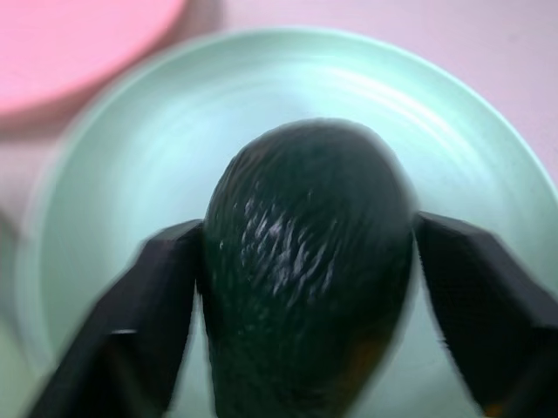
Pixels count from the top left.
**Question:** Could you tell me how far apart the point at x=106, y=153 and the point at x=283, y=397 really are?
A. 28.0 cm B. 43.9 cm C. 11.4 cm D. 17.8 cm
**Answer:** C

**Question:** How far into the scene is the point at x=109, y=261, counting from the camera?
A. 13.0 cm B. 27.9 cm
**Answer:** A

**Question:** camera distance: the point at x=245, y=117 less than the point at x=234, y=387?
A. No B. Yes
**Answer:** A

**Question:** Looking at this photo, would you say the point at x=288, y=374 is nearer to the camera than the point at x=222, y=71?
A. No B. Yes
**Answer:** B

